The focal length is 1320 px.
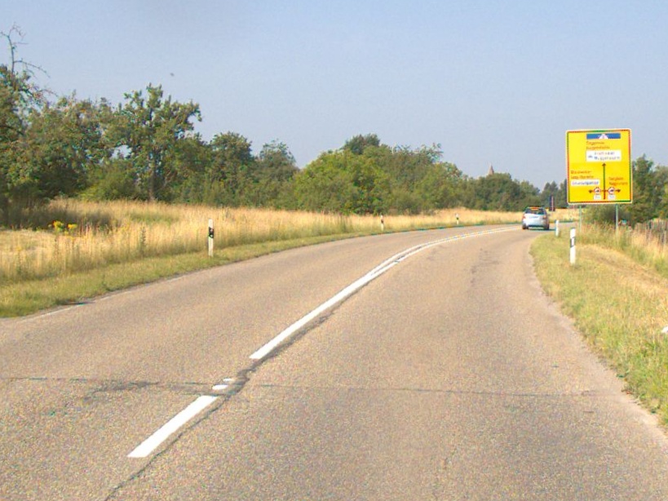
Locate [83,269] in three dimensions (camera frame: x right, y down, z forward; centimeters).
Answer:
(-525, 38, 2806)

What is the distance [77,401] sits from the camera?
10.7m

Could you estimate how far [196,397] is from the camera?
36.2 feet

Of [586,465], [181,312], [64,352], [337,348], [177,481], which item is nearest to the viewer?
[177,481]

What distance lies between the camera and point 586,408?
10.9m

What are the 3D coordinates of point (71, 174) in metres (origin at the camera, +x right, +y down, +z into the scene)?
(-10.41, -2.88, 52.84)

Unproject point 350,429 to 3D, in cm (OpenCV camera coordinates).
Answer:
(12, 122, 950)

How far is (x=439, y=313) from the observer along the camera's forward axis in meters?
20.3

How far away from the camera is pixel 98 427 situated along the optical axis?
938 cm

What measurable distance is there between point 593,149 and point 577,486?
187 ft

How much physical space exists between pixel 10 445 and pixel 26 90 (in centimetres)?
4313

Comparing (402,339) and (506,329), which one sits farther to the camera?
(506,329)

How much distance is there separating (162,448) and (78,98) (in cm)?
4391

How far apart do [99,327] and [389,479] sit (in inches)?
394

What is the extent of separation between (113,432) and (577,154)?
2206 inches

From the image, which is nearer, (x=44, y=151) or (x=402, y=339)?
(x=402, y=339)

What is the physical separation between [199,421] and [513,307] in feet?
42.2

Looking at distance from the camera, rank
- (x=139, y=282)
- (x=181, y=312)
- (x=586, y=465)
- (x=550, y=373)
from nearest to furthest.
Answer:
1. (x=586, y=465)
2. (x=550, y=373)
3. (x=181, y=312)
4. (x=139, y=282)

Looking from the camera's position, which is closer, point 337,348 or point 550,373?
point 550,373

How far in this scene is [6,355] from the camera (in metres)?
14.0

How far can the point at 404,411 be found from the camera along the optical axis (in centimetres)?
1045

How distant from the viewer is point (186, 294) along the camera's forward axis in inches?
912

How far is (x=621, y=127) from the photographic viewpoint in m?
63.1
